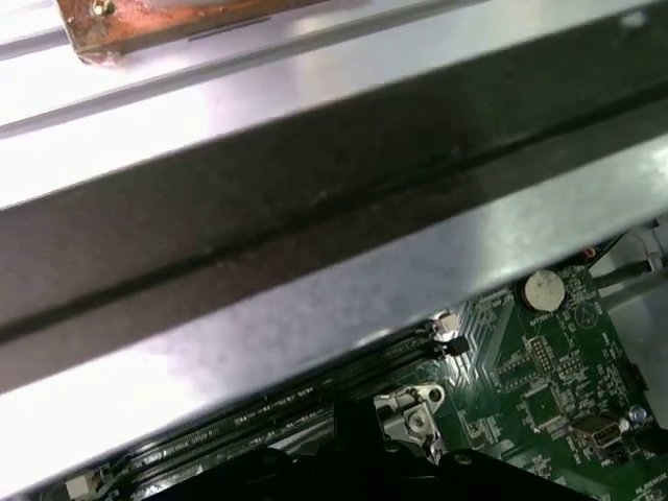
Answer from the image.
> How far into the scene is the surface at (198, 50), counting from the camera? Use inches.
Approx. 8.2 in
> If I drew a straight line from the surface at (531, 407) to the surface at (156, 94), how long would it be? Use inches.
Approx. 9.1 in
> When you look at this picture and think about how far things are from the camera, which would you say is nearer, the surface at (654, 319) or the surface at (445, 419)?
The surface at (445, 419)
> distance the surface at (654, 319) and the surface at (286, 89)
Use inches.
Approx. 8.9 in
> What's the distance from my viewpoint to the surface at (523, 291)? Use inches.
Approx. 7.4 in
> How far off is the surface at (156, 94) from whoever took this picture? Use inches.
Approx. 8.0 in
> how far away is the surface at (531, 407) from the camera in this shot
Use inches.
Approx. 7.3 in
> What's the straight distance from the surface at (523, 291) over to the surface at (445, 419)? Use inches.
Approx. 2.6 in
